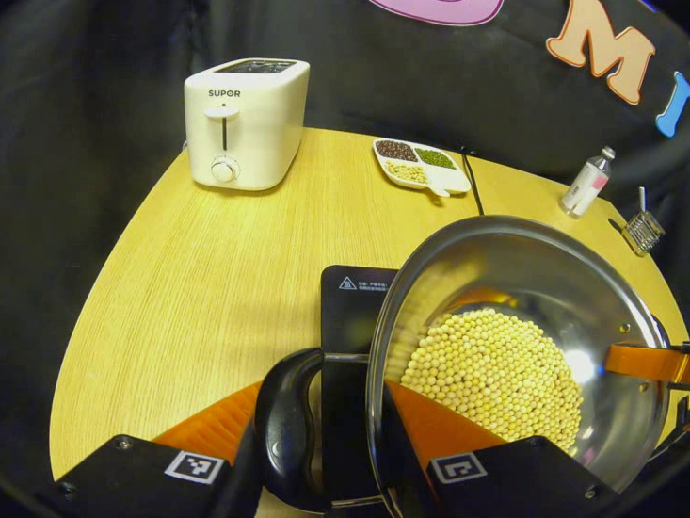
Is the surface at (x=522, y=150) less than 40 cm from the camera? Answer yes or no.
No

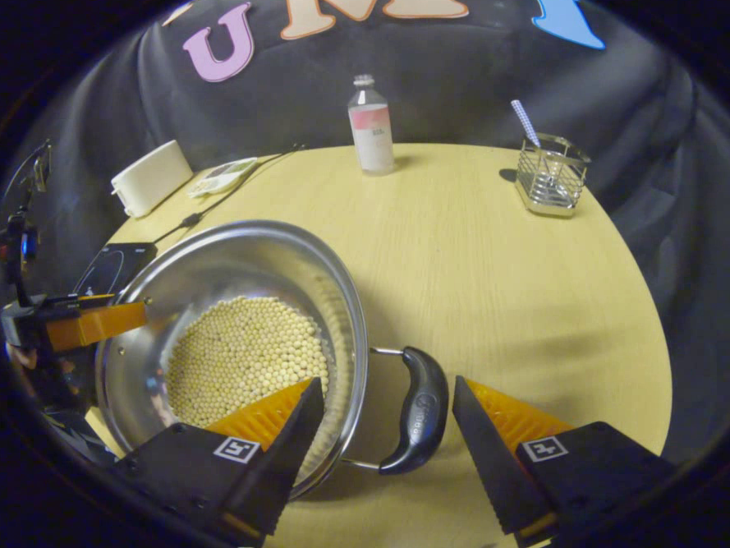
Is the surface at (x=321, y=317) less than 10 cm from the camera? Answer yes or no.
No

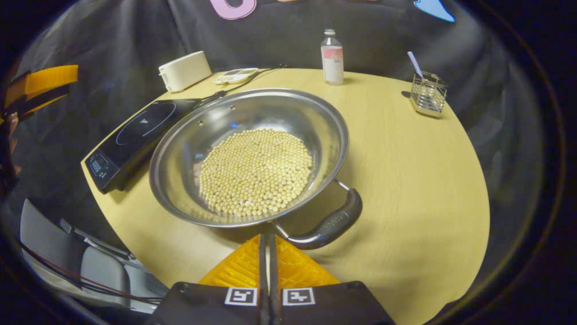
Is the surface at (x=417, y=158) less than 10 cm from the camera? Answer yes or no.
No

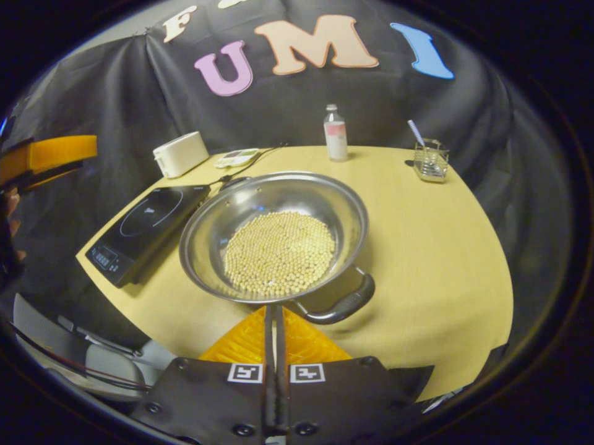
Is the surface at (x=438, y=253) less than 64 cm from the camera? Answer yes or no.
Yes

